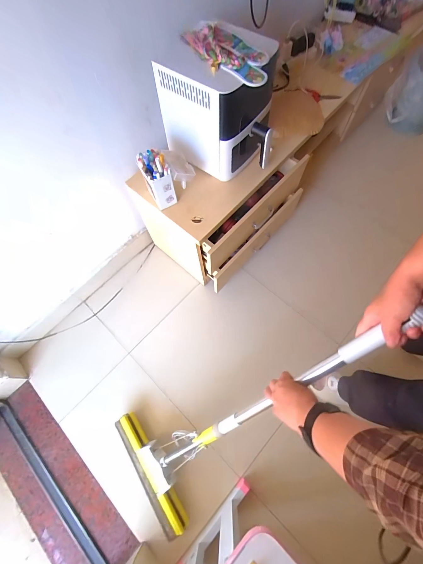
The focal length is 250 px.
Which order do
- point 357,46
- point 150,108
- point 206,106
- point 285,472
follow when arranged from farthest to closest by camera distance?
point 357,46
point 285,472
point 150,108
point 206,106

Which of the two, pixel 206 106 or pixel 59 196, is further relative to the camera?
pixel 59 196

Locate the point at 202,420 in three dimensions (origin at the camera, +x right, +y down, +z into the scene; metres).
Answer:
(-0.036, 0.542, 0.987)

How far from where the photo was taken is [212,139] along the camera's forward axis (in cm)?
69.8

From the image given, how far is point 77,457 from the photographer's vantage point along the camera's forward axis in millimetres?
936

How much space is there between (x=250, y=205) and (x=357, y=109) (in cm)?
77.6

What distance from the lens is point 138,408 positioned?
96.4 centimetres

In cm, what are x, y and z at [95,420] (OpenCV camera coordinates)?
(-44.3, 52.9, 96.2)

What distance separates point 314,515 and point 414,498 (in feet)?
2.987

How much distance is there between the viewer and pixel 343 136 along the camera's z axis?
1287mm

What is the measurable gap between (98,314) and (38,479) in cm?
63.5

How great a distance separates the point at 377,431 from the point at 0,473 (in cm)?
134.4

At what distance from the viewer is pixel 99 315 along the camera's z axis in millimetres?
1108

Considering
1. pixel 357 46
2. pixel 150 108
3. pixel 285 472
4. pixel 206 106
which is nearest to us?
pixel 206 106

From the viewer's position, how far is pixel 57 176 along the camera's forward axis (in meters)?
0.846

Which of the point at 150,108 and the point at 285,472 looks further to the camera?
the point at 285,472

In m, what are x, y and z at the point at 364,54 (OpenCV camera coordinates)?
(0.640, -0.950, 1.056)

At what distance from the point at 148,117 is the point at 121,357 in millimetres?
880

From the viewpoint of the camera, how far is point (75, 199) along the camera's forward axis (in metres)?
0.919

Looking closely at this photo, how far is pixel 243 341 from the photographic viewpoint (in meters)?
1.173

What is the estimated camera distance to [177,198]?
784 millimetres

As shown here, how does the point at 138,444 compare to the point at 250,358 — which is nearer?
the point at 138,444

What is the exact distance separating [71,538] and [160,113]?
1.455 metres
